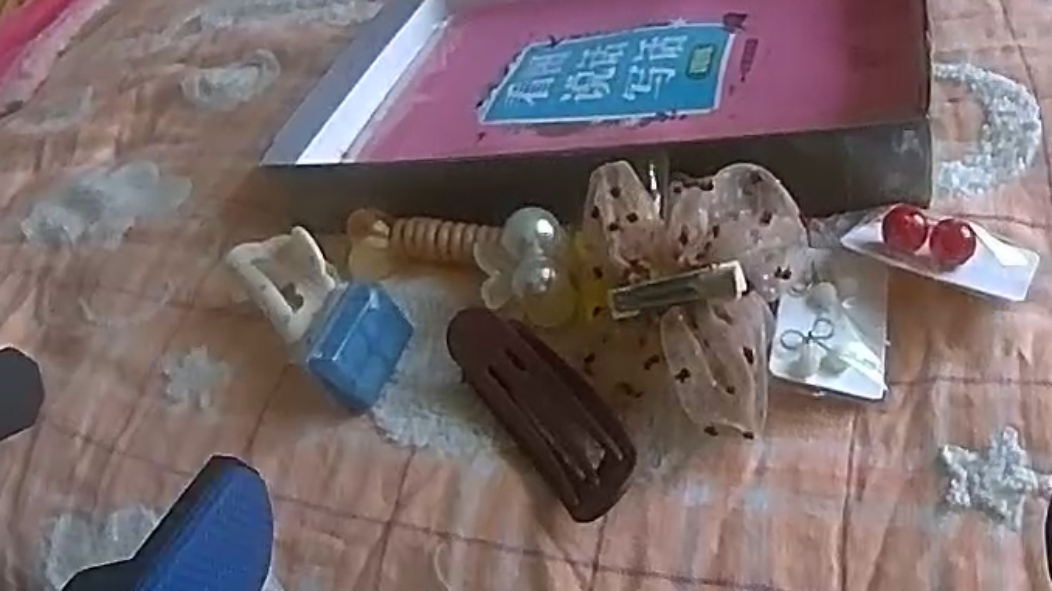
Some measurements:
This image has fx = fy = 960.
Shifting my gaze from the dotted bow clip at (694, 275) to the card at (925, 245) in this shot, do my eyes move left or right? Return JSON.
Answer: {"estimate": "right"}
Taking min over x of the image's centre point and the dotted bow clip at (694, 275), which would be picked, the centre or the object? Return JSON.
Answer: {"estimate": "the centre"}
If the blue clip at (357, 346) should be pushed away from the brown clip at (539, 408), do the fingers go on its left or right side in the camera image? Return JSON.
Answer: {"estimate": "right"}
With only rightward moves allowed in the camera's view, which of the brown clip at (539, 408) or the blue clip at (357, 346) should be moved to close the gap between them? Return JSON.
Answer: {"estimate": "the blue clip"}
